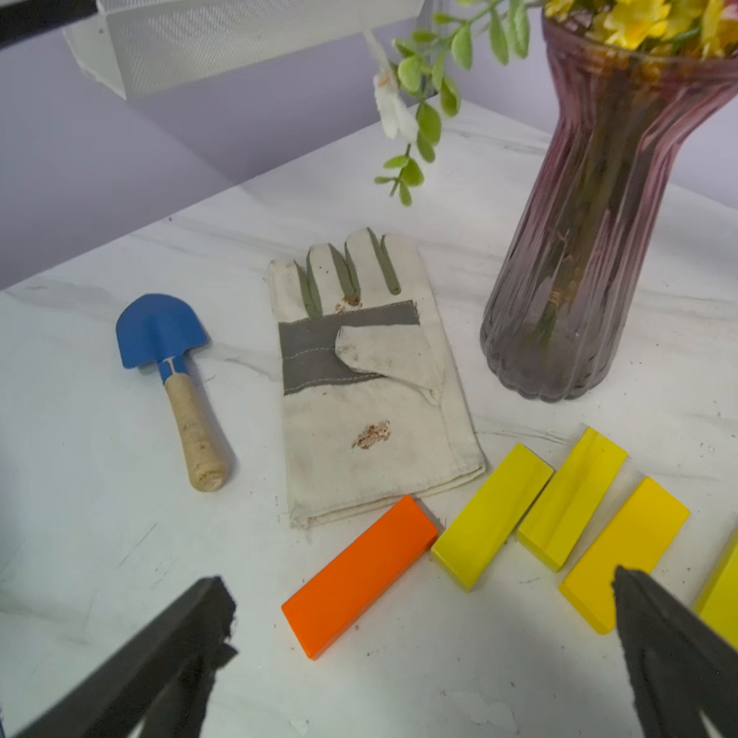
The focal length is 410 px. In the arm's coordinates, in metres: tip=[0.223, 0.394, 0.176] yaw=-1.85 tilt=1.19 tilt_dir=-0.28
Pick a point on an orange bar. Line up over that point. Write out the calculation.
Orange bar: pixel (359, 575)
Spot straight below the gripper: (421, 688)
Offset right in the image ≈ -0.035 m
Offset up in the image ≈ 0.047 m
Image right, in the arm's axes = (cos(yaw), sin(yaw)) = (cos(-1.85), sin(-1.85)) = (-0.276, -0.961)
Image up, in the arm's axes = (-sin(yaw), cos(yaw)) = (0.961, -0.276)
Move = offset right × image right + offset up × image up = -0.035 × (-0.276, -0.961) + 0.047 × (0.961, -0.276) = (0.055, 0.021) m
Target = tip + move = (0.223, 0.394) + (0.055, 0.021) = (0.278, 0.415) m
Distance to move = √(0.055² + 0.021²) = 0.059 m
Already lined up (within 0.02 m)? 0.059 ≥ 0.02, so no
